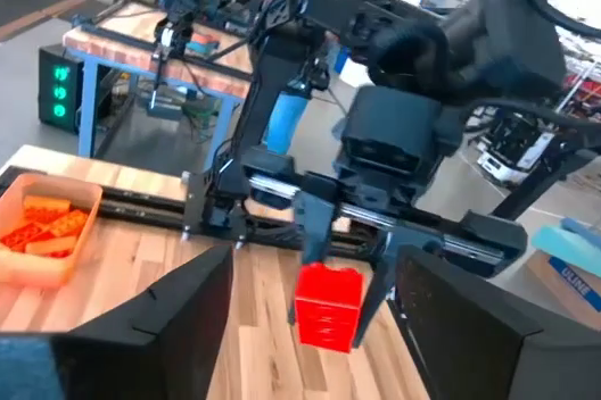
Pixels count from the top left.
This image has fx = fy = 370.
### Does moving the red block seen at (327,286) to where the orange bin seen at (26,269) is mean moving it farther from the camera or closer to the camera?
farther

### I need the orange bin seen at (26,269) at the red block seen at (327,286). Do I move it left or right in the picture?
right

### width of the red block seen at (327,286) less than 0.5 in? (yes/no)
no

